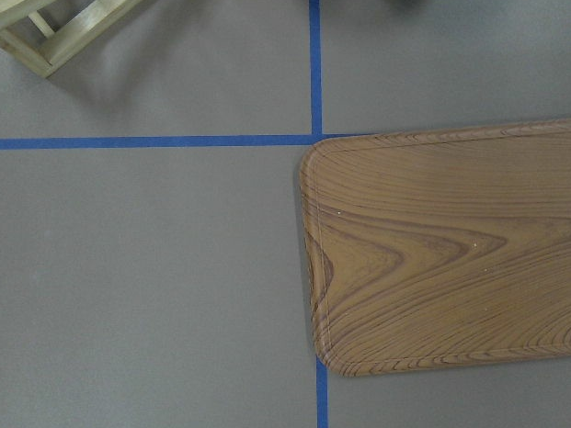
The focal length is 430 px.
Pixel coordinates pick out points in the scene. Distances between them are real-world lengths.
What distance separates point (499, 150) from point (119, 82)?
0.363 m

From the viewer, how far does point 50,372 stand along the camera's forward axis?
39.5 centimetres

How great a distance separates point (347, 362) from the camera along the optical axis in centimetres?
38.5

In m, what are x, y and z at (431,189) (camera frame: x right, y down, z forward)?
(0.135, -0.022, 0.394)

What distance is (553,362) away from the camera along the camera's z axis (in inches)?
15.55

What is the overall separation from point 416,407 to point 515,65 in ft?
1.108

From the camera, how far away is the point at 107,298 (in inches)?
15.69

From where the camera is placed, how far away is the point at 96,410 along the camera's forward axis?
0.393m

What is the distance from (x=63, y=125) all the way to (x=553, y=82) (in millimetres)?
470

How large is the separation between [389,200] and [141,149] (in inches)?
9.36

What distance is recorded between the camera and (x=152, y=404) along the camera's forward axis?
393mm

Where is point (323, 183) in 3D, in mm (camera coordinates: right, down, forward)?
(35, -28, 395)

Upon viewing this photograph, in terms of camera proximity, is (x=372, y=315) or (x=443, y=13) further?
(x=443, y=13)

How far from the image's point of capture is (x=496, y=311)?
1.274 feet

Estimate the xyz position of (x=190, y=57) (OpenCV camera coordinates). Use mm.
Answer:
(-91, -150, 412)

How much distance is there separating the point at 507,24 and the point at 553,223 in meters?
0.197

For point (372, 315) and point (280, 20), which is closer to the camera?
point (372, 315)

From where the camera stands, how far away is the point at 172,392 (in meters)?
0.393

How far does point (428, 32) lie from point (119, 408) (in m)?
0.459

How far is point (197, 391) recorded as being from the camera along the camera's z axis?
0.393 meters
